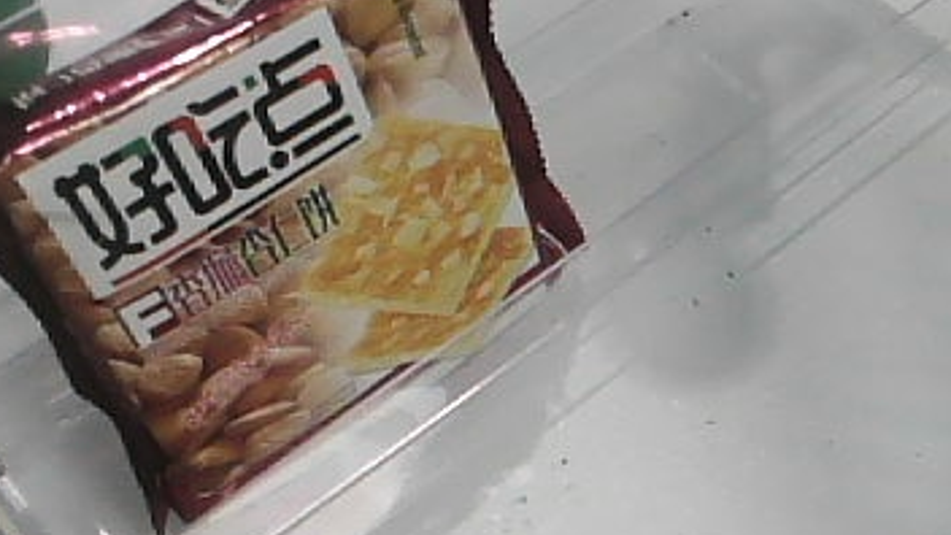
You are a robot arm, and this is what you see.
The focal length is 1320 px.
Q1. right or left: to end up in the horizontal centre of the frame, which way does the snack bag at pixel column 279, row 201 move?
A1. right

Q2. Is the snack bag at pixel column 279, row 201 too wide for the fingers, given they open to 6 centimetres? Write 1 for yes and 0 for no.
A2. 1

